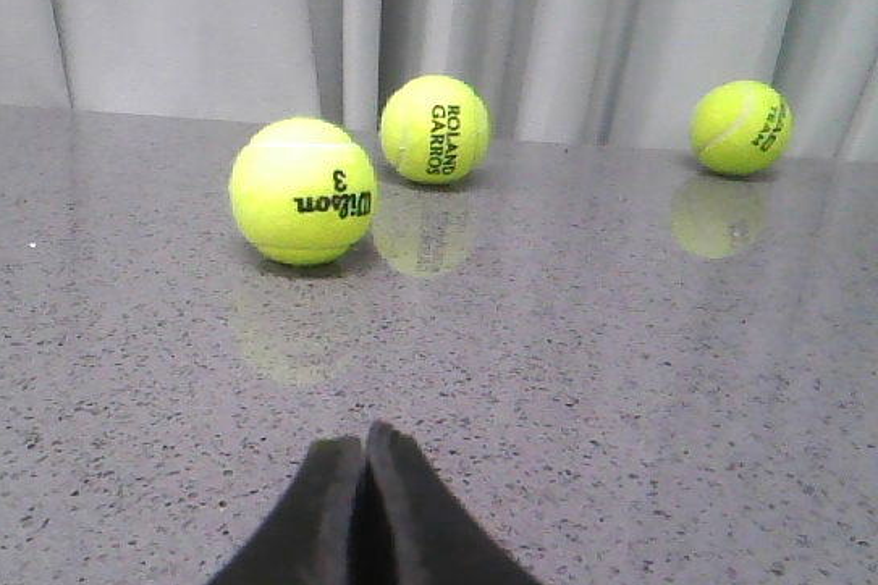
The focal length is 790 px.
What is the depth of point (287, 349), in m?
0.303
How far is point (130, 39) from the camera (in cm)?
59.6
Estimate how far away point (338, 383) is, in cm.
28.3
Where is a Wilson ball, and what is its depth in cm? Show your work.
Location: (304, 191)
Opposite edges: (251, 140), (354, 243)
Size in pixels = √((354 - 251)² + (243 - 140)²) = 146 px
Actual size ≈ 6.4 cm
Distance from the camera = focal length · actual size / size in pixels = 790 · 6.4 / 146 = 34.6 cm
